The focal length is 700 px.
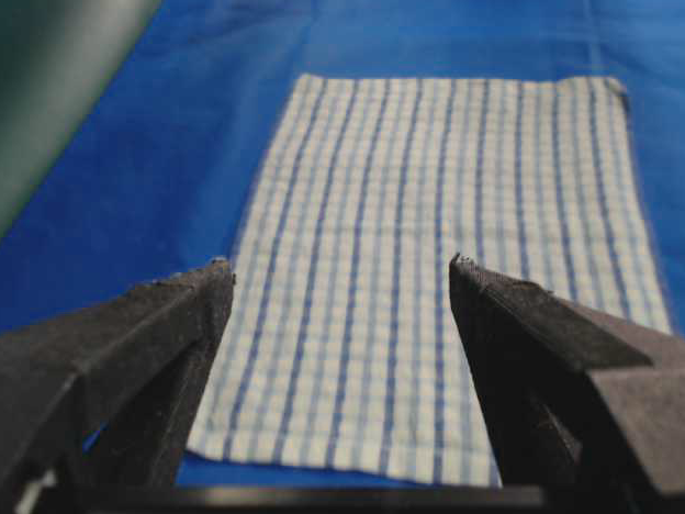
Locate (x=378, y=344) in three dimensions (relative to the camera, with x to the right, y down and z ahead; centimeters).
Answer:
(2.0, 5.0, 40.1)

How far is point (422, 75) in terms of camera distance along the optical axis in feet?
1.934

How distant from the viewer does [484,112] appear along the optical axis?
0.546 metres

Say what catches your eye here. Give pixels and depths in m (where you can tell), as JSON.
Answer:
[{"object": "blue table covering", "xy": [159, 168], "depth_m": 0.527}, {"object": "towel", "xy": [441, 265]}]

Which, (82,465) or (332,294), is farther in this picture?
(332,294)

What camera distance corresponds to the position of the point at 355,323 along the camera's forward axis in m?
0.414

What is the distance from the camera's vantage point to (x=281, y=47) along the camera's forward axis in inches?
25.03

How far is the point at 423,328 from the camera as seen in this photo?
1.333ft

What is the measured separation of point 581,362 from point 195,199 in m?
0.433

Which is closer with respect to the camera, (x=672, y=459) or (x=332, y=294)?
(x=672, y=459)

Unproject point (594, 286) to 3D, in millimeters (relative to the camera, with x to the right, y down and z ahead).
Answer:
(150, 17, 417)

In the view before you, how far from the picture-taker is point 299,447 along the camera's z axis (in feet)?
1.188

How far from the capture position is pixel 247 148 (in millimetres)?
537

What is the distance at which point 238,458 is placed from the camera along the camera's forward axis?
0.359 meters

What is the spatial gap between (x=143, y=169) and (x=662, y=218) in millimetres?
368

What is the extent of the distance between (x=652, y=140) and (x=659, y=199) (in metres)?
0.066

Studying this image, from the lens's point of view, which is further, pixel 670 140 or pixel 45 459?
pixel 670 140

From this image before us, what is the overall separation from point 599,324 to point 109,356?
76mm
